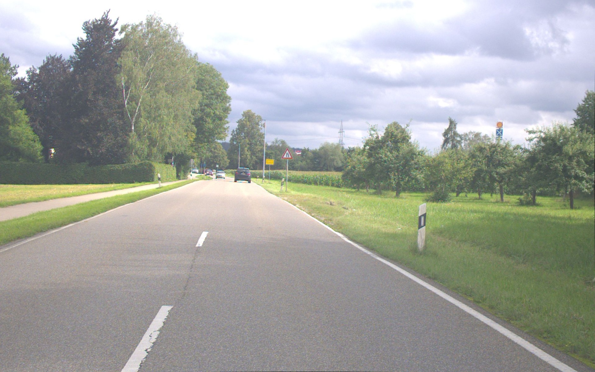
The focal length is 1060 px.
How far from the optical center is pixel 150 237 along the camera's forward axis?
68.5ft

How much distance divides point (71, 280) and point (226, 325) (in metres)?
4.37

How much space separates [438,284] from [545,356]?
5157mm

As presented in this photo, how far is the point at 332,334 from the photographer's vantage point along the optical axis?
31.5ft

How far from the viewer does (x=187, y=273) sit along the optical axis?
14.7 m

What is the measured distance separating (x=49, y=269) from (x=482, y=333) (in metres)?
7.45

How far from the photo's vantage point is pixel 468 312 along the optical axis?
11.2 meters

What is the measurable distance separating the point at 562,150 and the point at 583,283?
63.3m

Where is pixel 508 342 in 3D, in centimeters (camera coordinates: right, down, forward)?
(188, 140, 935)

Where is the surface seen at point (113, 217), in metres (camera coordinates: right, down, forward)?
(-4.70, 0.89, 27.40)

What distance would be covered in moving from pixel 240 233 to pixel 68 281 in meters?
9.29

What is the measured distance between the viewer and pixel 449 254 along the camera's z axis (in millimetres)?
19310

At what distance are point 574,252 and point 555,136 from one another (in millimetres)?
57679

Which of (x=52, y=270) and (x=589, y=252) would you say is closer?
(x=52, y=270)

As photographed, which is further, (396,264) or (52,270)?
(396,264)

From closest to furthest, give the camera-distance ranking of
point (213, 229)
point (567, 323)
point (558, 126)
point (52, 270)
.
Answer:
point (567, 323) → point (52, 270) → point (213, 229) → point (558, 126)

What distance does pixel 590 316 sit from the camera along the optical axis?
10.9 m

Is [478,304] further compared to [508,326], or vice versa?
[478,304]

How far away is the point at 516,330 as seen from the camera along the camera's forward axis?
9.93m

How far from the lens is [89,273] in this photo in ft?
47.3

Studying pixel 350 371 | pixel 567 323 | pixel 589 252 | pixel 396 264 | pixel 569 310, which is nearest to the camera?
pixel 350 371

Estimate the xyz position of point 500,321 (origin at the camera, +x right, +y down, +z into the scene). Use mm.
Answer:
(2040, 1379, 10588)

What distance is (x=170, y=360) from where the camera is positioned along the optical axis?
8197 millimetres
